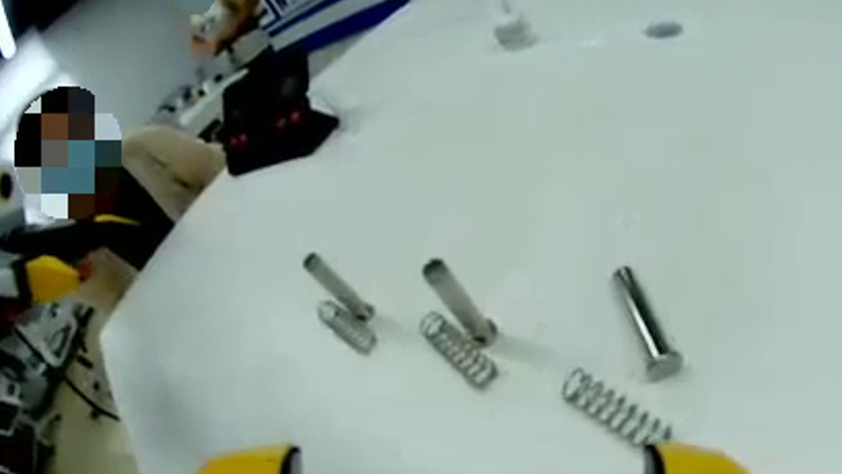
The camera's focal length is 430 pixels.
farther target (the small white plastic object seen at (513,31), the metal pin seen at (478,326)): The small white plastic object.
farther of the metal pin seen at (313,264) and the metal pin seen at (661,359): The metal pin seen at (313,264).
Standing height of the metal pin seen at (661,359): 1.5 centimeters.
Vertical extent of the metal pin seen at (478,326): 5.7 centimeters.
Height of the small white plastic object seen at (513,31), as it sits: 4.4 centimeters.
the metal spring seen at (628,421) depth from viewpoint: 16.3 centimeters.
